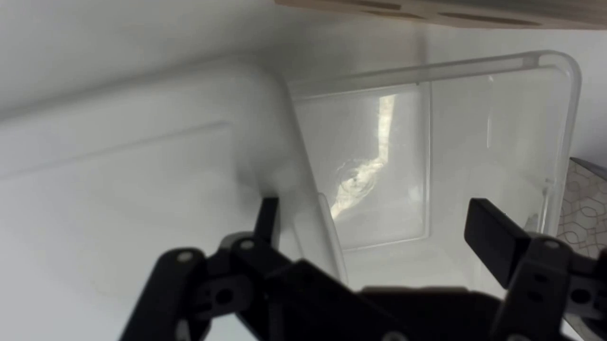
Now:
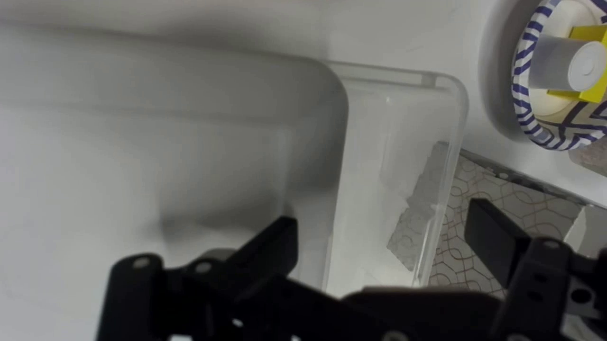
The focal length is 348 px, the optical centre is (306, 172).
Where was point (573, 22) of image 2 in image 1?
out of view
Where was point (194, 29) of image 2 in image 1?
[346, 68]
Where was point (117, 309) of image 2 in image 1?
on the gripper
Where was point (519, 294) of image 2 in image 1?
on the gripper
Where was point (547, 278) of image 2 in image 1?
on the gripper
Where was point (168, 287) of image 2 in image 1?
on the gripper
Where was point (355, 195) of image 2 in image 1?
hidden
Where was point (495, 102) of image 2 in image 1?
out of view
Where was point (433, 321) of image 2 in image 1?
on the gripper
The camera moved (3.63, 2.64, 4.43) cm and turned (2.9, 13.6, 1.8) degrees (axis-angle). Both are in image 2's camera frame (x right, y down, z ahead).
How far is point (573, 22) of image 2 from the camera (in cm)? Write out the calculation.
In image 1: out of view, so can't triangulate
Estimated depth ~ 30.0 cm
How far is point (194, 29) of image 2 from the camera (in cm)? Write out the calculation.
In image 1: (346, 68)
Lens distortion: small
Corrected for the turn = (346, 68) rotated by (-2.9, -13.6, -1.8) degrees = (260, 87)
Parallax in x = 260 - 194 = 66 px
Pixels from centre = 260 - 306 = -46 px
Depth = (focal length * move right - pixels from centre * move ahead) / parallax = (348 * 3.63 - (-46) * 4.43) / 66 = (1263.24 - (-203.78)) / 66 = 1467.02 / 66 = 22.2 cm
